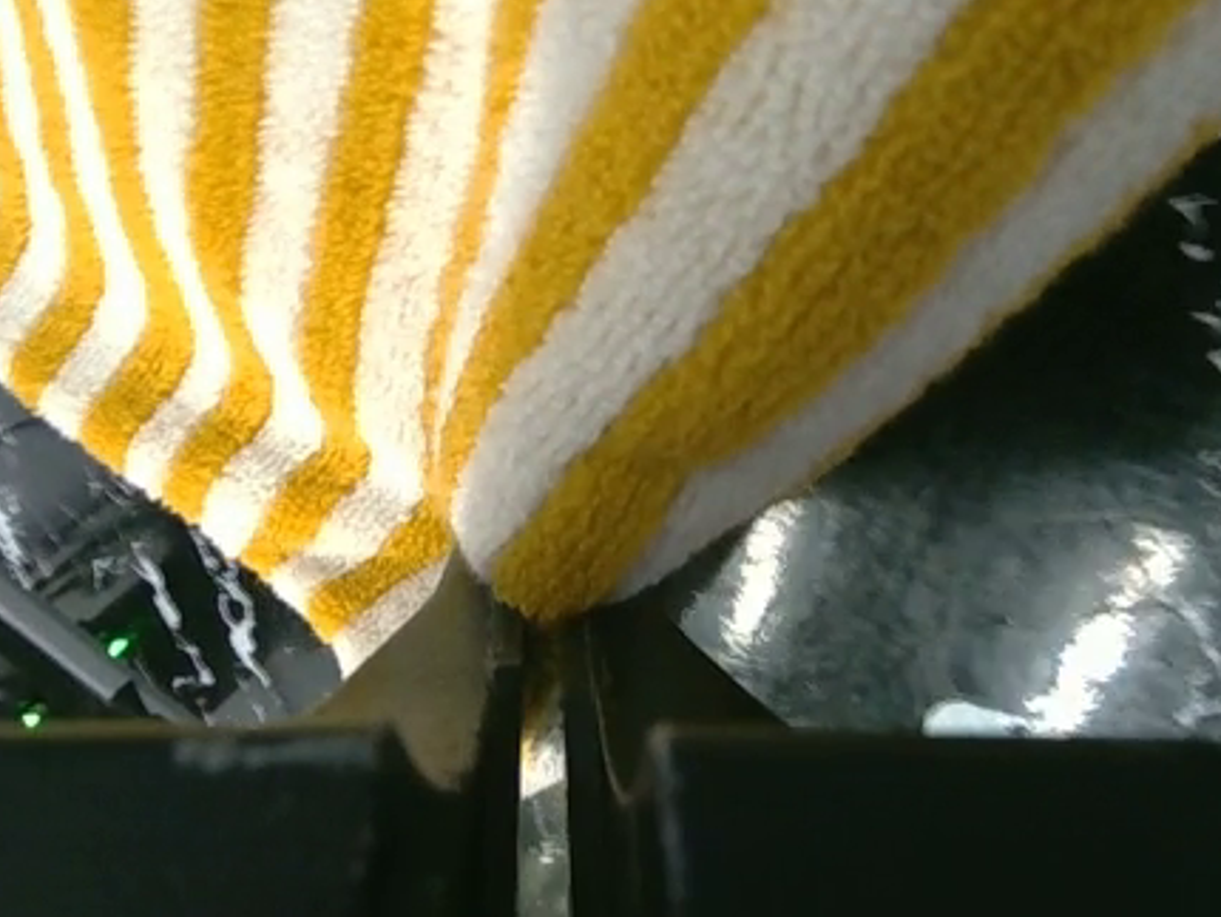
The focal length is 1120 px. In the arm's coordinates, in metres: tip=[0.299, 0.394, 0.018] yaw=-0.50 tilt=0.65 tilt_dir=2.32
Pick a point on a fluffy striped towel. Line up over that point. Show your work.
Fluffy striped towel: pixel (481, 120)
Where the gripper would land: (546, 531)
Error right in the image ≈ -0.001 m
Error up in the image ≈ 0.061 m
Image right, in the arm's axes = (cos(yaw), sin(yaw)) = (cos(-0.50), sin(-0.50)) = (0.878, -0.479)
Image up, in the arm's axes = (-sin(yaw), cos(yaw)) = (0.479, 0.878)
Move = error right × image right + error up × image up = -0.001 × (0.878, -0.479) + 0.061 × (0.479, 0.878) = (0.028, 0.054) m
Target = tip + move = (0.299, 0.394) + (0.028, 0.054) = (0.327, 0.448) m
Distance to move = √(0.028² + 0.054²) = 0.061 m
Lined up before the move (within 0.02 m)? 0.061 ≥ 0.02, so no
